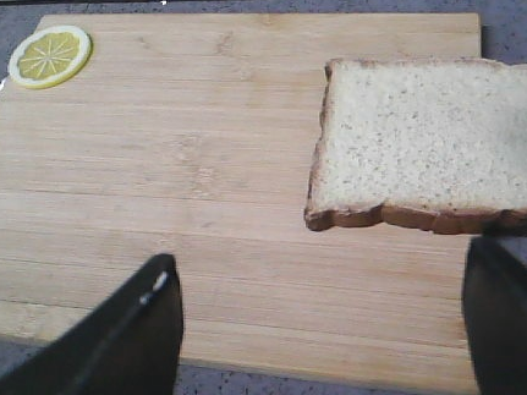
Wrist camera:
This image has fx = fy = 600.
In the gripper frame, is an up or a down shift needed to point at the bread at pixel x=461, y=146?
down
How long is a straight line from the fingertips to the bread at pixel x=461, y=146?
0.223 metres
